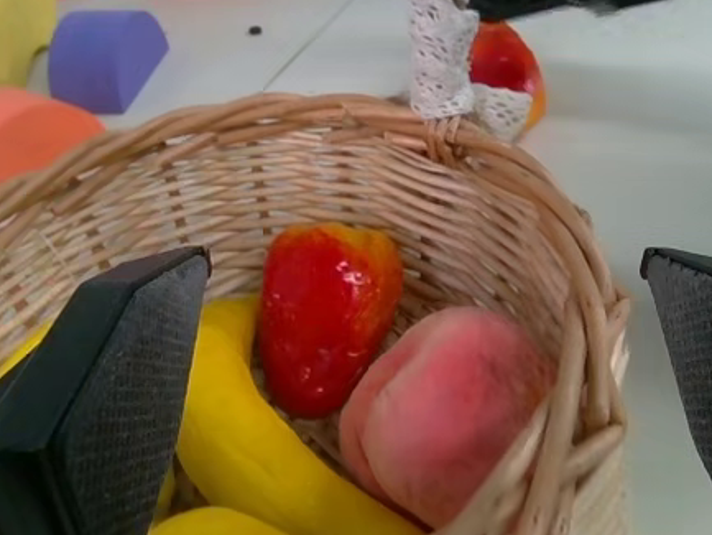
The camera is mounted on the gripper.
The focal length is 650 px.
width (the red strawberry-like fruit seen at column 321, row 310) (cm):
4.7
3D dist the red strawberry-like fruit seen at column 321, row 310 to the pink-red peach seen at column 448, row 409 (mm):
68
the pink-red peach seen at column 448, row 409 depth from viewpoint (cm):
17.1
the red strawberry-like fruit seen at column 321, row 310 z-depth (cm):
22.4
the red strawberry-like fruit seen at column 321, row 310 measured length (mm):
68
